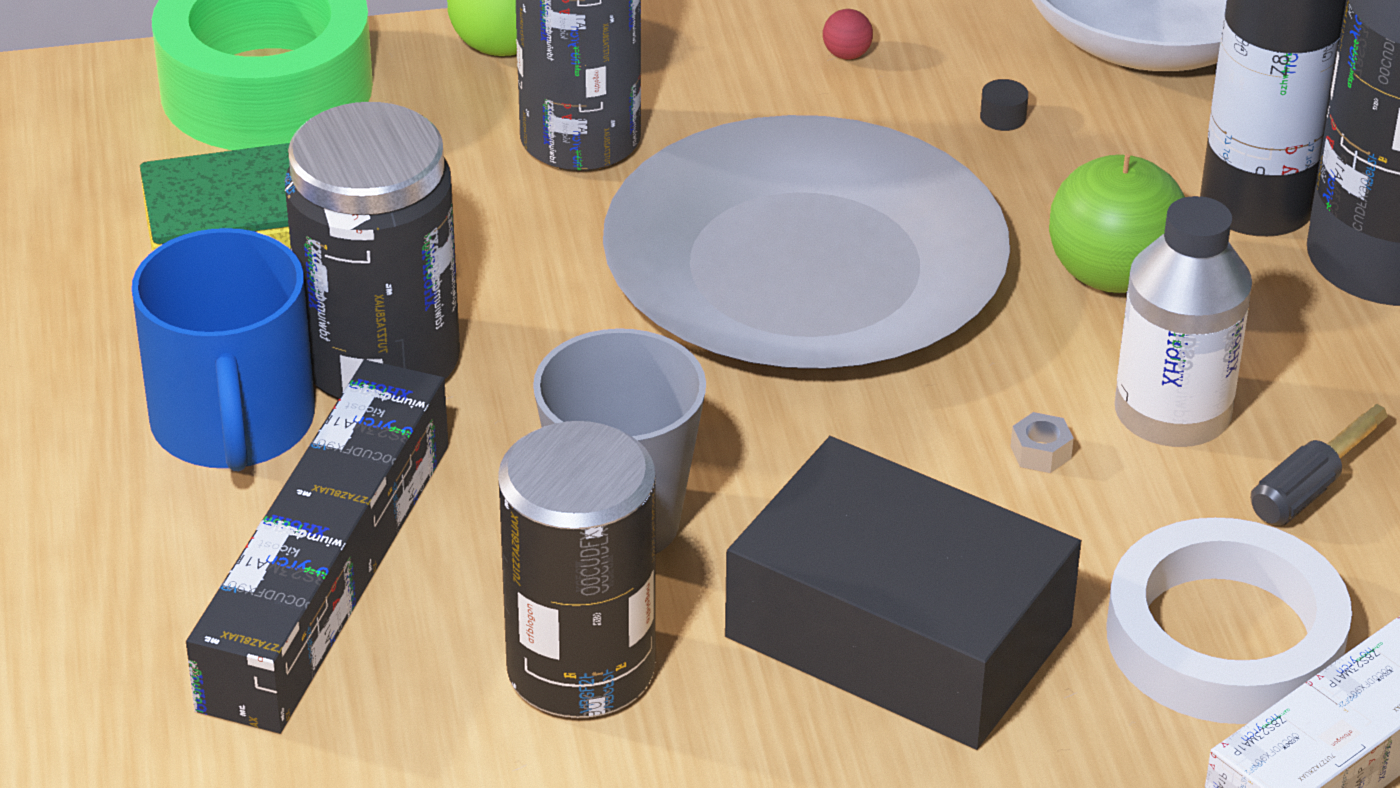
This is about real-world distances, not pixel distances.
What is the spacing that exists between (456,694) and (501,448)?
6.40 inches

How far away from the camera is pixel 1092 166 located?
1.66 meters

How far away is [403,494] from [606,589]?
6.69 inches

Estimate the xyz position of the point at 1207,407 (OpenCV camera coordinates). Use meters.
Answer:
(0.241, 0.006, 1.578)

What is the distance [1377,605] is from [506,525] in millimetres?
408

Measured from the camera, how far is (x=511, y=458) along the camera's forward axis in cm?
140.0

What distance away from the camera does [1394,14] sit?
157.0 centimetres

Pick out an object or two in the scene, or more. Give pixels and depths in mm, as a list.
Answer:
- cap (1004, 104): 1772 mm
- ball (847, 34): 1811 mm

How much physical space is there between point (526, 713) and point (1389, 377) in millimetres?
474

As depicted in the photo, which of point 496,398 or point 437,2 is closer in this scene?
point 496,398

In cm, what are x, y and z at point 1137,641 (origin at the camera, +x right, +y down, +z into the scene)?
(19.2, 10.9, 145.9)

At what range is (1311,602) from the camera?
4.883 feet

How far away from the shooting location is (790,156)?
5.719ft

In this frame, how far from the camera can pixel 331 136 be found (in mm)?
1553

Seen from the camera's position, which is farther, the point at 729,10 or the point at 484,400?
the point at 729,10

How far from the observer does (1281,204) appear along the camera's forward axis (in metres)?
1.70

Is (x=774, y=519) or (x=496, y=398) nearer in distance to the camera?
(x=774, y=519)

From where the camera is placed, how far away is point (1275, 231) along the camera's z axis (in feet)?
5.62
